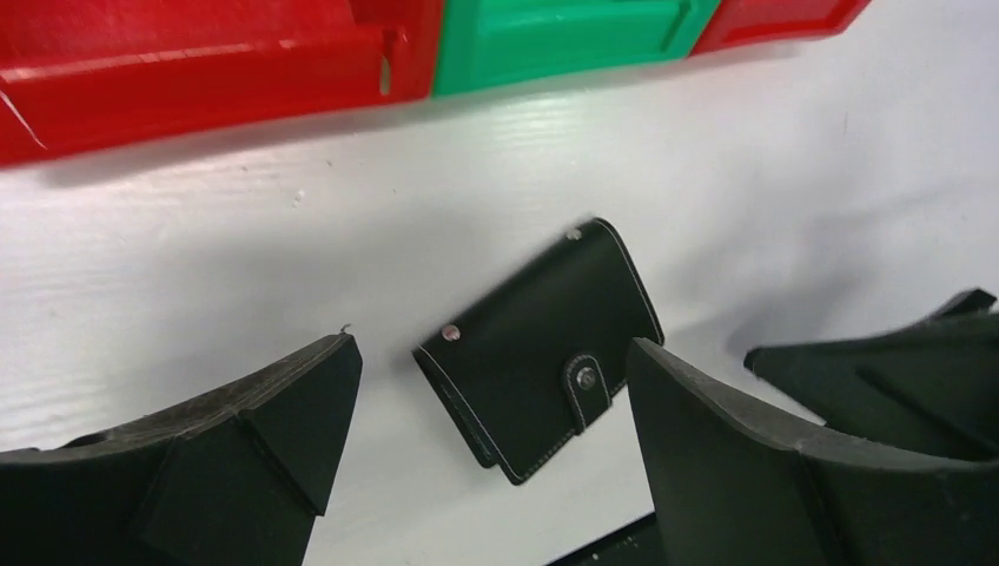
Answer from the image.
Operator: Depth estimate for the card holder, please. Roughly is fine. Don't use digits.
Robot: Two hundred sixteen millimetres.
Operator: What's the actual width across the card holder? Roughly is fine. Don't use digits.
Robot: One hundred eight millimetres.
